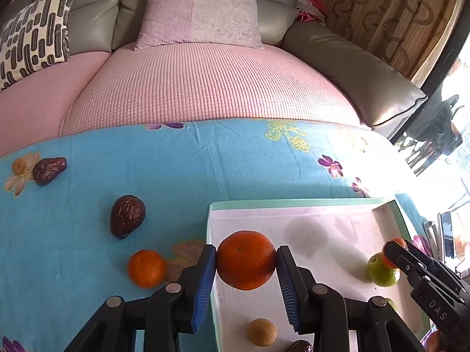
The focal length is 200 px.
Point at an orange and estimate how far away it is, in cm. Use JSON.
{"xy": [246, 255], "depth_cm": 11.1}
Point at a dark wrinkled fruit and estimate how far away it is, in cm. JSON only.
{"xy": [127, 215], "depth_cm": 16.8}
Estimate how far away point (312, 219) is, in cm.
23.9
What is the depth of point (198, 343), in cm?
14.3
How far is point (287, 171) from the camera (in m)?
0.272
